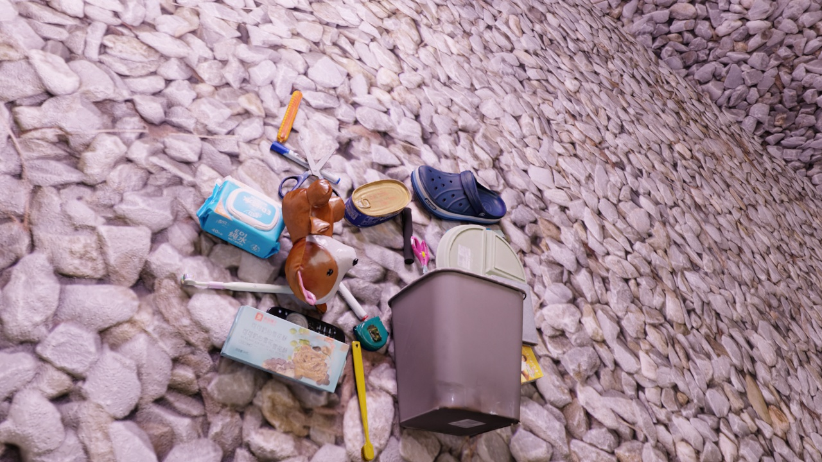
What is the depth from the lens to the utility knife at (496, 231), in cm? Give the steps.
Edges: (447, 229), (504, 233)
Real span across the line of sight: about 12.3 cm
Apparent span = sqrt((504 - 447)^2 + (233 - 229)^2) = 57 px
Focal length: about 590 px
Distance = focal length * real span / apparent span = 590 * 12.3 / 57 = 127.3 cm
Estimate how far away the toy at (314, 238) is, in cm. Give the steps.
Edges: (294, 189), (323, 312)
Real span across the line of sight: about 20.3 cm
Apparent span = sqrt((323 - 294)^2 + (312 - 189)^2) = 126 px
Distance = focal length * real span / apparent span = 590 * 20.3 / 126 = 95.1 cm
